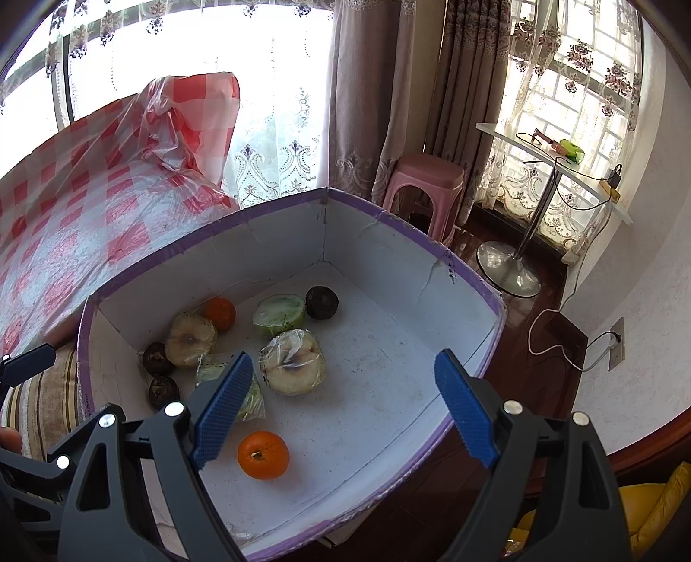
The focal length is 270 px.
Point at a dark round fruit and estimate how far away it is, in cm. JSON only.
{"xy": [322, 301], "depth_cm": 29.8}
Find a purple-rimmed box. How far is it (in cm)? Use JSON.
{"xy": [366, 428], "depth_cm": 22.5}
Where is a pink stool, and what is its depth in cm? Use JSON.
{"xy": [440, 178], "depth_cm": 92.7}
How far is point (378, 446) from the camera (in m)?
0.212
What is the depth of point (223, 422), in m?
0.079
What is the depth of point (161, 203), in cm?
27.1
